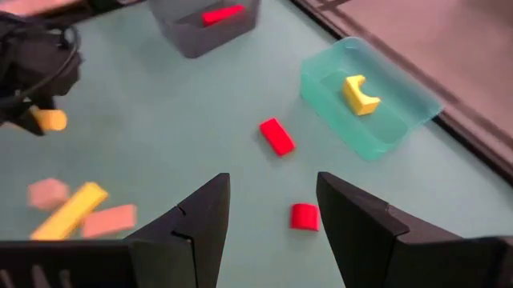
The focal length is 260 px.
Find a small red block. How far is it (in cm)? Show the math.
Location: (305, 211)
Endpoints: (304, 203), (304, 229)
Apparent size = 229 - 203 = 26 px
True size ≈ 3.2 cm
Depth = focal length × true size / apparent size = 260 × 3.2 / 26 = 32.0 cm
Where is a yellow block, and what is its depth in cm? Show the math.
Location: (56, 229)
Endpoints: (61, 207), (78, 225)
Apparent size = √((78 - 61)² + (225 - 207)²) = 25 px
True size ≈ 3.3 cm
Depth = focal length × true size / apparent size = 260 × 3.3 / 25 = 34.3 cm
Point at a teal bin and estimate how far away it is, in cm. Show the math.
Location: (389, 125)
Endpoints: (326, 49), (405, 136)
Apparent size = √((405 - 326)² + (136 - 49)²) = 118 px
True size ≈ 19.3 cm
Depth = focal length × true size / apparent size = 260 × 19.3 / 118 = 42.5 cm
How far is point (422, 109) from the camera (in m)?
0.40
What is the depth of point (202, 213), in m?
0.07
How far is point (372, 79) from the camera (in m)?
0.46
